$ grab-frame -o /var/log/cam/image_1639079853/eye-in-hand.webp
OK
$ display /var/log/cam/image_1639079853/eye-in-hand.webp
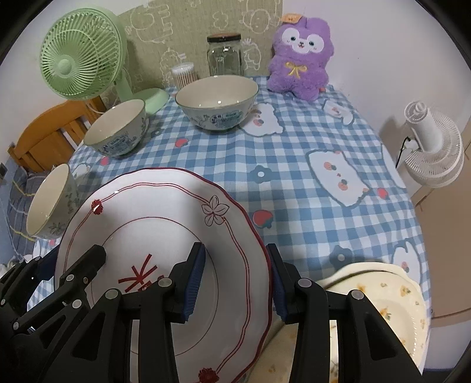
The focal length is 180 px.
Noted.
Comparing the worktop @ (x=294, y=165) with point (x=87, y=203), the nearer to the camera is point (x=87, y=203).
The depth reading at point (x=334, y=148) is 25.1 centimeters.
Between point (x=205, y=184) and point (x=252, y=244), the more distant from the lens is point (x=205, y=184).
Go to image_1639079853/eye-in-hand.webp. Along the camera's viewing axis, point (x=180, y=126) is 30.0 centimeters out.
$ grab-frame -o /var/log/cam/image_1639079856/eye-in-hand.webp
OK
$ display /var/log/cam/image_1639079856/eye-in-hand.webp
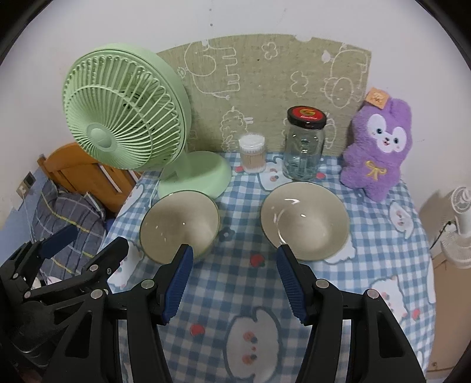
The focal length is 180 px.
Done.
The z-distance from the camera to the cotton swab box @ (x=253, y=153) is 34.4 centimeters.
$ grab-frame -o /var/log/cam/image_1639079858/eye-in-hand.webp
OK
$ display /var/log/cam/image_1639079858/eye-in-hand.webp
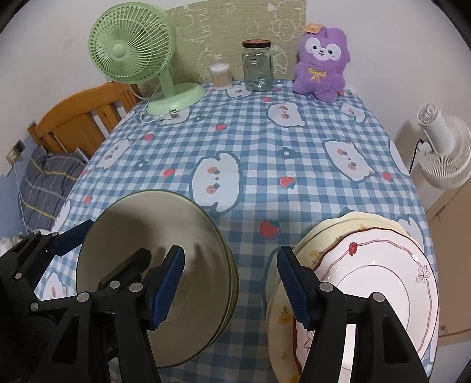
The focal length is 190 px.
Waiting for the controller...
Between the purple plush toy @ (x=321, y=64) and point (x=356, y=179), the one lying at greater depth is the purple plush toy @ (x=321, y=64).
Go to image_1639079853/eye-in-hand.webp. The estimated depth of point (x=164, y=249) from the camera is 13.1 centimeters.
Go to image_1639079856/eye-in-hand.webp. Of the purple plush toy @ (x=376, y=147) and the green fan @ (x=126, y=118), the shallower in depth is the green fan.
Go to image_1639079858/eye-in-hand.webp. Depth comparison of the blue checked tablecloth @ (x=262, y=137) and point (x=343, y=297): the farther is the blue checked tablecloth @ (x=262, y=137).
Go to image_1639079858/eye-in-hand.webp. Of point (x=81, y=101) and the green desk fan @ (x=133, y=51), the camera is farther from point (x=81, y=101).
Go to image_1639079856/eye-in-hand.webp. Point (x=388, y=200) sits 29.1 centimeters from the camera.
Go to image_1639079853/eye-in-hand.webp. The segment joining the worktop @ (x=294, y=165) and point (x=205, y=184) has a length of 15.7 centimeters.
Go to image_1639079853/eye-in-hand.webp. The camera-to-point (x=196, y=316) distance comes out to 11.0 centimeters.
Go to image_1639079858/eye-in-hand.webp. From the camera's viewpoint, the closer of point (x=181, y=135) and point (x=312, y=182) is point (x=312, y=182).
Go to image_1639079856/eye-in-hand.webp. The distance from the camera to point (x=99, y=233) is 65.5 centimeters.
